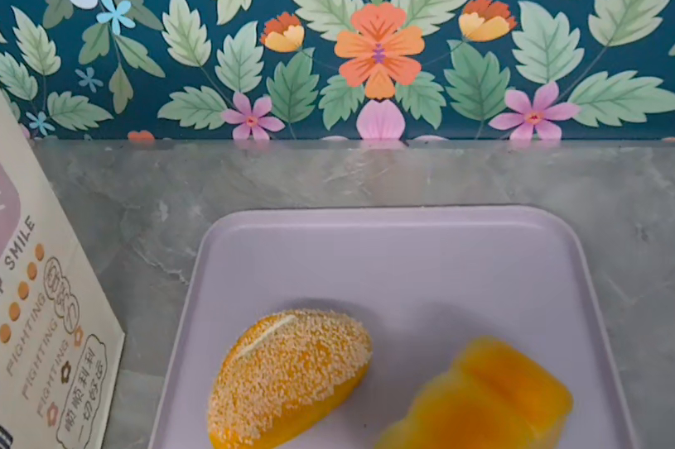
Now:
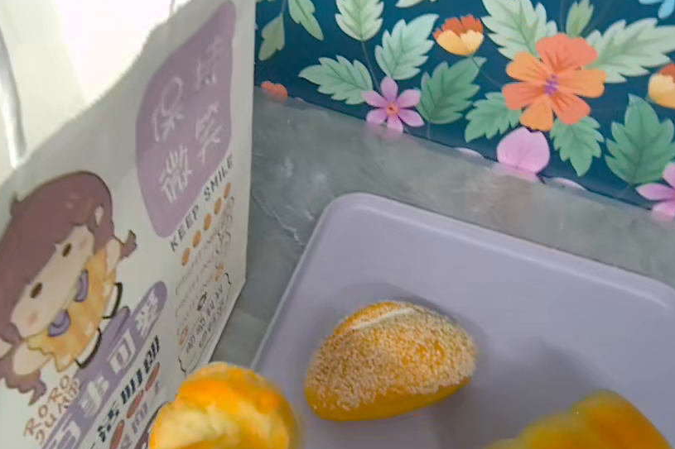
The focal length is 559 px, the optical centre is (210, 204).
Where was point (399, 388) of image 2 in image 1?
[293, 402]
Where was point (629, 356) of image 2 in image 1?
[515, 288]
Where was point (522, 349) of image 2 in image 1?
[415, 316]
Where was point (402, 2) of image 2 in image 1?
[221, 20]
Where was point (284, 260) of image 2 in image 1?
[175, 304]
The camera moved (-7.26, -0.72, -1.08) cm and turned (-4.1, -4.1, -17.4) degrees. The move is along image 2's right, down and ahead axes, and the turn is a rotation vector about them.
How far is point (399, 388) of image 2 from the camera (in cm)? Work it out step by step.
Match in image 1: (293, 402)
Lens distortion: small, but non-square pixels can throw off triangulation
Depth ~ 33.3 cm
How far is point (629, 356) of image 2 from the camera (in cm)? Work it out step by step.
Match in image 1: (515, 288)
Lens distortion: small, but non-square pixels can throw off triangulation
Depth ~ 37.4 cm
